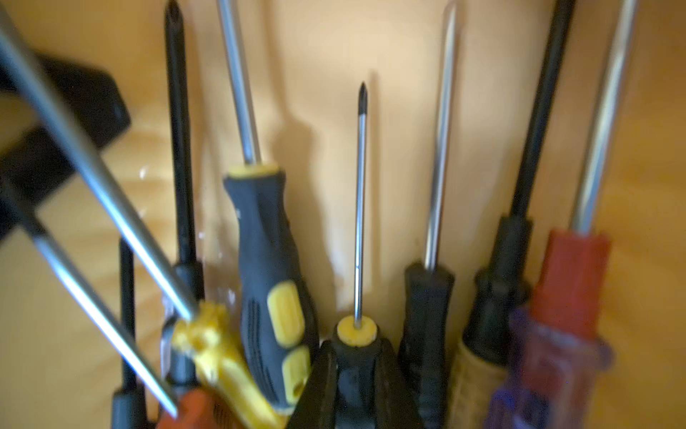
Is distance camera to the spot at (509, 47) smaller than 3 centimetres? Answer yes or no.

no

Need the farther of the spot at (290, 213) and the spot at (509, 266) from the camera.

the spot at (290, 213)

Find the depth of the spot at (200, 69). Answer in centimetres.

8.4 centimetres

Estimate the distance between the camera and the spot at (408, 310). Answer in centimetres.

8.0 centimetres

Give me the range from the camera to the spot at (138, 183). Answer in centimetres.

8.6 centimetres

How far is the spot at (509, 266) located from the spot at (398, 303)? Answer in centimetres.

4.0 centimetres

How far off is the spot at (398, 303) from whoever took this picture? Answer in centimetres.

9.3 centimetres

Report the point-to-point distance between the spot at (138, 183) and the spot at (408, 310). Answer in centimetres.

10.4 centimetres

